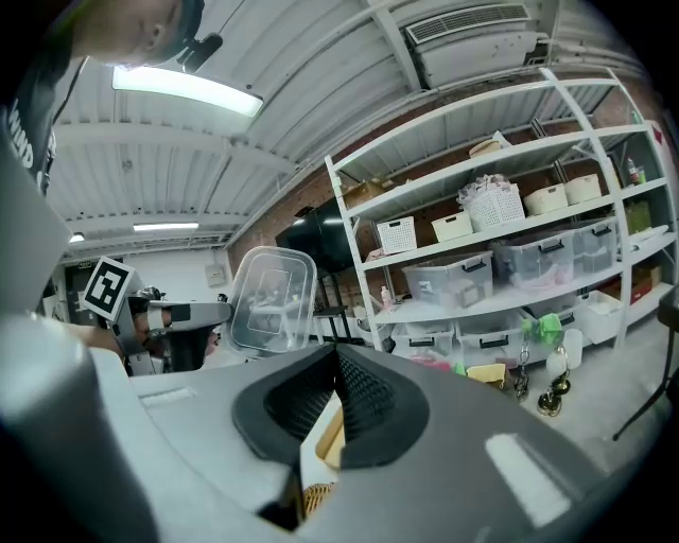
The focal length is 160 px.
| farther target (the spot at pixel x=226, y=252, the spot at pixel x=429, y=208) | The spot at pixel x=226, y=252. |
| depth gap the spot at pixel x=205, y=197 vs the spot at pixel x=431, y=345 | 4.0 feet. |
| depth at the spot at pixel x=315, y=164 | 6.4 feet. |
